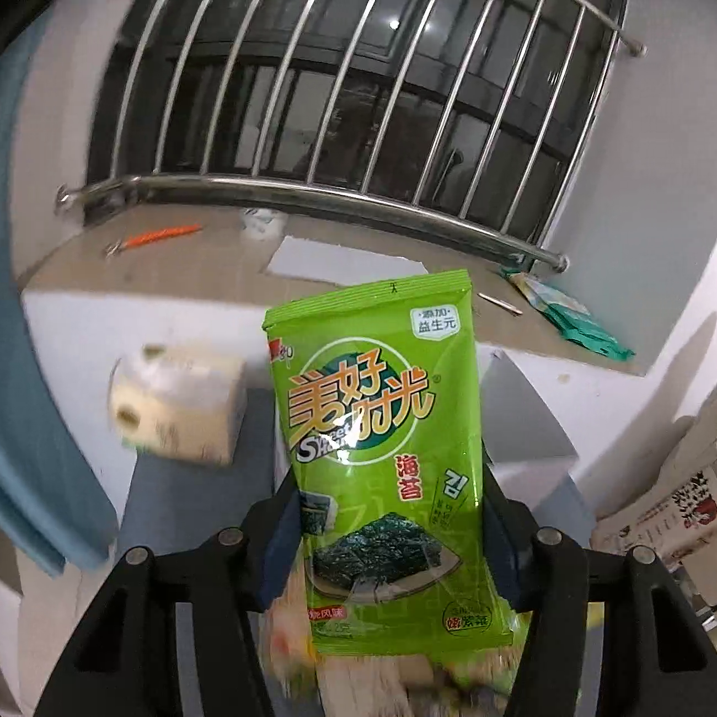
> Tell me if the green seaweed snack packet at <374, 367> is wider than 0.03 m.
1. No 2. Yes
2
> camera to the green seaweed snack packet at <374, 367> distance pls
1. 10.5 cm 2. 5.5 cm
1
